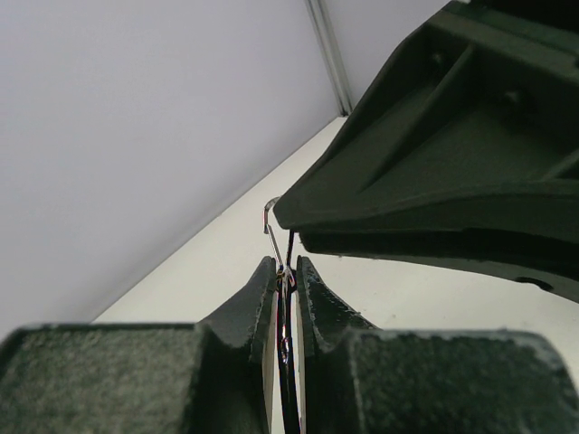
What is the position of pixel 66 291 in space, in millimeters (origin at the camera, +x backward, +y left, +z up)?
(-665, 423, -135)

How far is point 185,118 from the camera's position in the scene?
0.708 meters

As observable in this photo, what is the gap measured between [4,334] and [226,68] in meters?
0.646

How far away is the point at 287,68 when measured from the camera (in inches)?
32.04

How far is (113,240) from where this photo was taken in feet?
2.268

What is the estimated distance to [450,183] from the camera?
9.2 centimetres

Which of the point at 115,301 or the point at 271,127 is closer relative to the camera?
the point at 115,301

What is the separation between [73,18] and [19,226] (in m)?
0.349

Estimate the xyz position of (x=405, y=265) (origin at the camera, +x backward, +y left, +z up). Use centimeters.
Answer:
(-50.5, -16.5, -6.4)

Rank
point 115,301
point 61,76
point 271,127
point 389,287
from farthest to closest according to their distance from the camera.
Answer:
point 271,127
point 115,301
point 61,76
point 389,287

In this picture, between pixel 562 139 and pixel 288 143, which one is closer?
pixel 562 139

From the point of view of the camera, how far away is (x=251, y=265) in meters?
0.630

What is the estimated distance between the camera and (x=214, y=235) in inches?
29.11

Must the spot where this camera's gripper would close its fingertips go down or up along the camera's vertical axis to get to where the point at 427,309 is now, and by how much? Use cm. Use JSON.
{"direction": "down", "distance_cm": 9.4}

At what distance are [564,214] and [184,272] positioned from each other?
681mm

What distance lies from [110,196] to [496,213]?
0.701m

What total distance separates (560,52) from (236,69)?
743 millimetres

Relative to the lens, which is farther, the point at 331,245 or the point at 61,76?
the point at 61,76

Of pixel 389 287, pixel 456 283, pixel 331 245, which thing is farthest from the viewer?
pixel 389 287

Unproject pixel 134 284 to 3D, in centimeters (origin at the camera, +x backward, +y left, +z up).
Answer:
(-73.1, 32.2, -13.2)

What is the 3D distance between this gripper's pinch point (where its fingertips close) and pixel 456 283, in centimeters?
37.7

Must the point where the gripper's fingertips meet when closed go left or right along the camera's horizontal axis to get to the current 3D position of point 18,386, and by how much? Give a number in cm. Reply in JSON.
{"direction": "left", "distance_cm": 2.4}

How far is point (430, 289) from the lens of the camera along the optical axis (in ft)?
1.514

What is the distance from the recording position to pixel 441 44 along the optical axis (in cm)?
10.3

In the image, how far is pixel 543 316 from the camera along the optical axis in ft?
1.262

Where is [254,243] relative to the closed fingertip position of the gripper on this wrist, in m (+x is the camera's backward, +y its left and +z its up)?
(-0.522, 0.067, -0.026)

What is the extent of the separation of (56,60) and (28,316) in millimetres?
450
